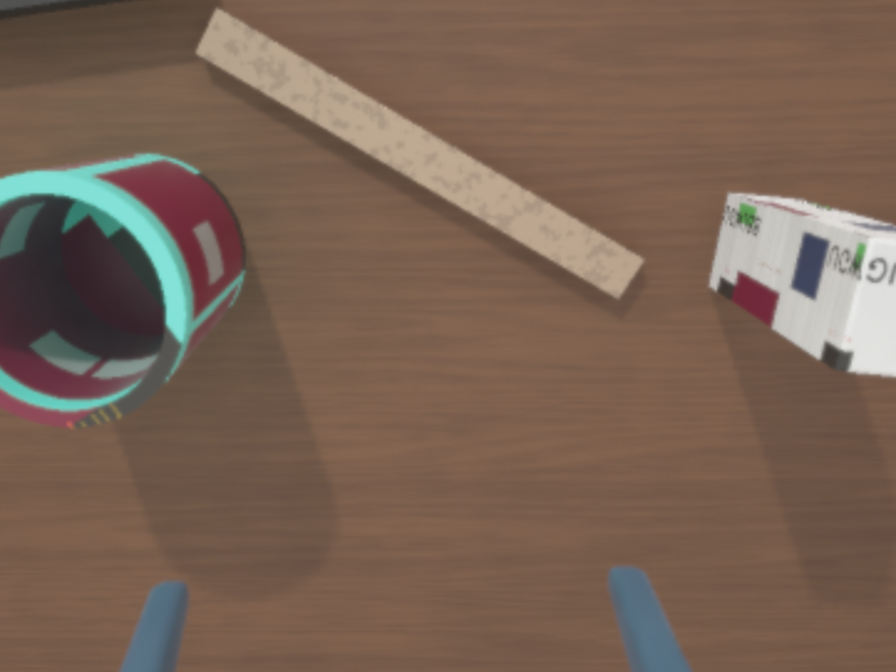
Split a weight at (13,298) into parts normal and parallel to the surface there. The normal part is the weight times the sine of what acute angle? 0 degrees.
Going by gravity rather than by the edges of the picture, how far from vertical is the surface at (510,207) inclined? 90 degrees.
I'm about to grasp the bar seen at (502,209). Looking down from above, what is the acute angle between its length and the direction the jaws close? 32 degrees.
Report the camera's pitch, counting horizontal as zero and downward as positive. 74 degrees.
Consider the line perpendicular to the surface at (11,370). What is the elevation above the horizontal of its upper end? 0 degrees.
